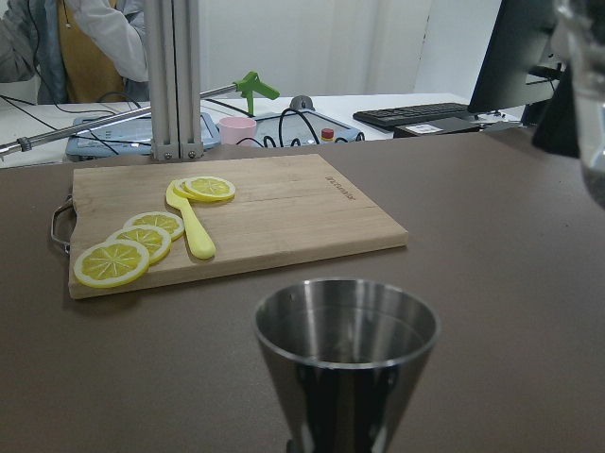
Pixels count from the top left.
The depth of the spot at pixel (110, 388) is 288 mm.
The spot at pixel (448, 392) is at a depth of 311 mm.
A straight line from the spot at pixel (110, 388) to the spot at pixel (556, 406) would be 306 mm long.
Measured from the camera, the closer of the spot at pixel (371, 169) and the spot at pixel (315, 414) is the spot at pixel (315, 414).
